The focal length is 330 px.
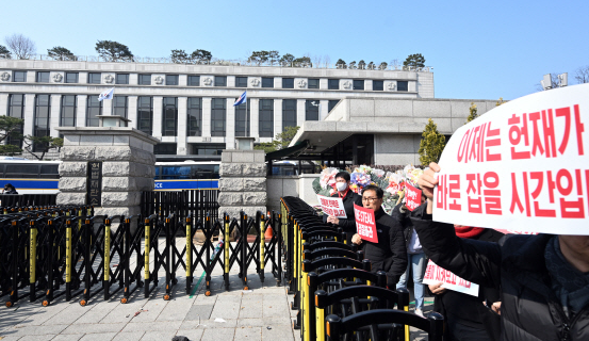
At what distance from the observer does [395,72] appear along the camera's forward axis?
55.1 metres

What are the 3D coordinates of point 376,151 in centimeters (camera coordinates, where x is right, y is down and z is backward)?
(360, -82, -1448)

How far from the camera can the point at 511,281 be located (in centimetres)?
171

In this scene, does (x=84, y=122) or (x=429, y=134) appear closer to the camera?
(x=429, y=134)

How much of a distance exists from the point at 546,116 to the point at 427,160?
486 inches

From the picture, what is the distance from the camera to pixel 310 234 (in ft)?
14.1

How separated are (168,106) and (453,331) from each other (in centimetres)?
5223

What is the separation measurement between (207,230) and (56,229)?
115 inches

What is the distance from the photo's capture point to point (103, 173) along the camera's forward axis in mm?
10585

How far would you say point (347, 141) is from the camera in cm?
1682

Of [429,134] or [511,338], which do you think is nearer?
[511,338]

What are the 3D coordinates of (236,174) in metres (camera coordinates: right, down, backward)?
(-2.13, 0.14, -12.13)

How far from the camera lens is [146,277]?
18.0 ft

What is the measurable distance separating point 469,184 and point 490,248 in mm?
474

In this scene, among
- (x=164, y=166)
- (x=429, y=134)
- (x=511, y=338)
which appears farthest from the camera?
(x=164, y=166)

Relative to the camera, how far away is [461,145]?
192 centimetres

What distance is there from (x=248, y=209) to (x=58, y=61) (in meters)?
53.6

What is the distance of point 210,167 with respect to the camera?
2451cm

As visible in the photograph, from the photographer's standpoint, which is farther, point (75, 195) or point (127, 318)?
point (75, 195)

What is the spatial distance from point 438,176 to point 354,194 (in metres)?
4.21

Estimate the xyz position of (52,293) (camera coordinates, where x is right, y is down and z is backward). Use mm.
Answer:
(-3971, 2021, -5312)

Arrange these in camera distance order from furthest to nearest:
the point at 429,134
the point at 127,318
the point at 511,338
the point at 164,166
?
the point at 164,166 → the point at 429,134 → the point at 127,318 → the point at 511,338

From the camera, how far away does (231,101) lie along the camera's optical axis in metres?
50.6
